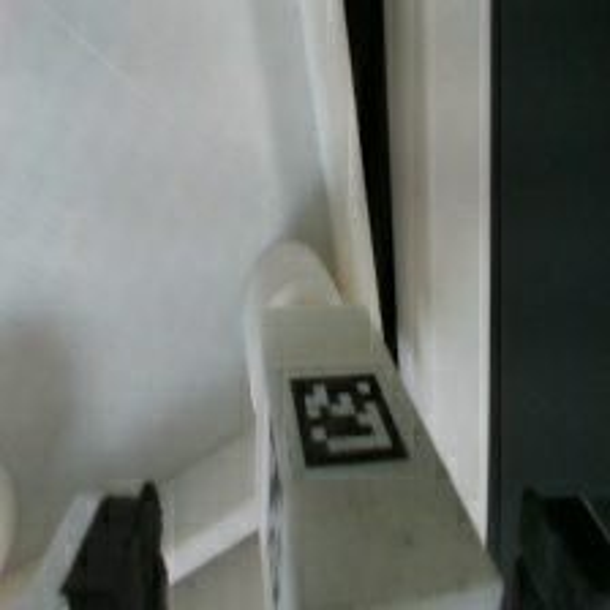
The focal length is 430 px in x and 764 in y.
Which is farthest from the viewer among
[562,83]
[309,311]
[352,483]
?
[562,83]

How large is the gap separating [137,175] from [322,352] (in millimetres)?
73

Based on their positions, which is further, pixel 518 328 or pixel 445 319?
pixel 518 328

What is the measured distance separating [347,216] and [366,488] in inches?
3.23

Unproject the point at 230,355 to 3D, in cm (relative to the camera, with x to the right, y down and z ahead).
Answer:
(-2.8, 1.1, 15.4)

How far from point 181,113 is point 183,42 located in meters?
0.012

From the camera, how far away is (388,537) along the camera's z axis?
67mm

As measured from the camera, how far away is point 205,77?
13.6 cm

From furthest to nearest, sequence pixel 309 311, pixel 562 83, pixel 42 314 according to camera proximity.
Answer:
pixel 562 83 → pixel 42 314 → pixel 309 311

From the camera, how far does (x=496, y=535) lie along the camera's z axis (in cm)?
20.2

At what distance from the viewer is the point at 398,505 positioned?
72 mm

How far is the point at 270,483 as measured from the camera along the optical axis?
0.301ft

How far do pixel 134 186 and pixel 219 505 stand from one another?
64mm

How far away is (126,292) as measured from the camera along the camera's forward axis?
0.469 ft

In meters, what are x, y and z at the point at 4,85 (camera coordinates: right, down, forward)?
(-0.089, -0.035, 0.125)

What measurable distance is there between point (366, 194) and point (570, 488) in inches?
5.41

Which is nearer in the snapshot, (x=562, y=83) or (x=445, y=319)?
(x=445, y=319)

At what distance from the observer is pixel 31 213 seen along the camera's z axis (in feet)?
0.436

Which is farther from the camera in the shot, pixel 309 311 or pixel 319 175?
pixel 319 175

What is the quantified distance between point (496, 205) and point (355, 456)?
117mm

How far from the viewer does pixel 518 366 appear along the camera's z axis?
7.31 inches

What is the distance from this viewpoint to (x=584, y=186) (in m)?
0.176

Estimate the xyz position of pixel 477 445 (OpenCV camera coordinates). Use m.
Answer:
(0.059, 0.029, 0.151)
